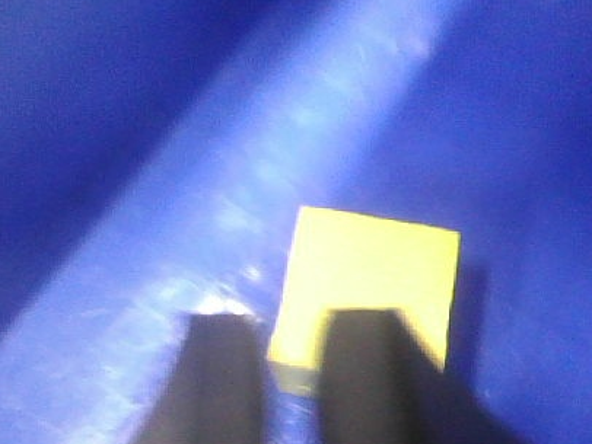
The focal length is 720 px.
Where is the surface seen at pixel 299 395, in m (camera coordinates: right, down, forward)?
(0.001, 0.066, 0.284)

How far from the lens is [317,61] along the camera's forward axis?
37.4 centimetres

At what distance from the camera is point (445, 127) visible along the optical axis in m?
0.352

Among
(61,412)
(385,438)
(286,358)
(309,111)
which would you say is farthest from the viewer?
(309,111)

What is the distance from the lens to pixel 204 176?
0.353 metres

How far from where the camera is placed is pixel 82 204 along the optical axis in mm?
344

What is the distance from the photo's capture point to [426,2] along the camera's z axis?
0.389 meters

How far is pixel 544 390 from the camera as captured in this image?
298 millimetres

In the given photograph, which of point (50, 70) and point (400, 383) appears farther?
point (50, 70)

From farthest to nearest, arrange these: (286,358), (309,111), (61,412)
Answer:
(309,111)
(61,412)
(286,358)

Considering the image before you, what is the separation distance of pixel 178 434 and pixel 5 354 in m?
0.265

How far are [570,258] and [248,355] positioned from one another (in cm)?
25.9

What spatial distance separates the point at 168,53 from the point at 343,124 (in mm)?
94

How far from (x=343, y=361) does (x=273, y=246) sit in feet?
0.804

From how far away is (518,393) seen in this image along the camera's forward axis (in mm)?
299

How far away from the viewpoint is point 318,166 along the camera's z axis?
34.9 cm

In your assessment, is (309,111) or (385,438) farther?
(309,111)

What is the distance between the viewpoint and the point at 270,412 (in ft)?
0.953

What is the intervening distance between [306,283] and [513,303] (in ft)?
0.330

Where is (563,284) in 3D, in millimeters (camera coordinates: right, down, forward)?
(115, 27, 316)

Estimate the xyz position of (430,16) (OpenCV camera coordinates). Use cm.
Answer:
(7.3, -11.2, 38.5)

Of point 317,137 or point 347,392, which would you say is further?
point 317,137

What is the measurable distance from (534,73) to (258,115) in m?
0.144
